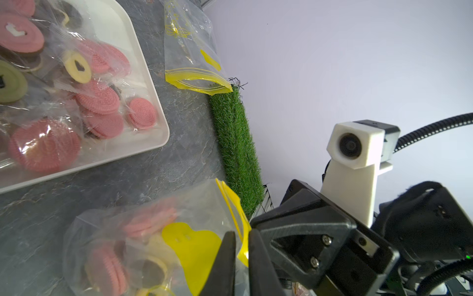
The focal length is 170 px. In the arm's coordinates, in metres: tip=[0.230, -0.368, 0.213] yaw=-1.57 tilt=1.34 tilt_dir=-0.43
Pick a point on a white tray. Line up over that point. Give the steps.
White tray: at (114, 29)
Where the gripper would land: (238, 240)
Error right in the picture ≈ -0.092 m
Error up in the picture ≈ 0.274 m
Picture right, in the arm's axes = (cos(yaw), sin(yaw)) = (cos(-1.57), sin(-1.57)) = (0.001, -1.000)
Picture up, in the arm's axes = (-sin(yaw), cos(yaw)) = (1.000, 0.001)
Move = error right × picture right + error up × picture up = -0.092 × (0.001, -1.000) + 0.274 × (1.000, 0.001) = (0.274, 0.092) m
Target = tip + move = (0.230, -0.368) + (0.274, 0.092) = (0.504, -0.276) m
Length of the move = √(0.274² + 0.092²) = 0.289 m
Lined up before moving (within 0.02 m)? 0.289 ≥ 0.02, so no
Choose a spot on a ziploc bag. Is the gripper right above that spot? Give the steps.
Ziploc bag: at (194, 71)
Where the gripper would land: (238, 240)
Error right in the picture ≈ 0.036 m (measured in the arm's xy plane; from this camera angle, the point appears left of the landing spot)
Error up in the picture ≈ 0.312 m
Picture right, in the arm's axes = (cos(yaw), sin(yaw)) = (cos(-1.57), sin(-1.57)) = (0.001, -1.000)
Picture up, in the arm's axes = (-sin(yaw), cos(yaw)) = (1.000, 0.001)
Move = error right × picture right + error up × picture up = 0.036 × (0.001, -1.000) + 0.312 × (1.000, 0.001) = (0.312, -0.036) m
Target = tip + move = (0.230, -0.368) + (0.312, -0.036) = (0.542, -0.404) m
Length of the move = √(0.312² + (-0.036)²) = 0.314 m
Lined up (within 0.02 m)? 0.314 ≥ 0.02, so no
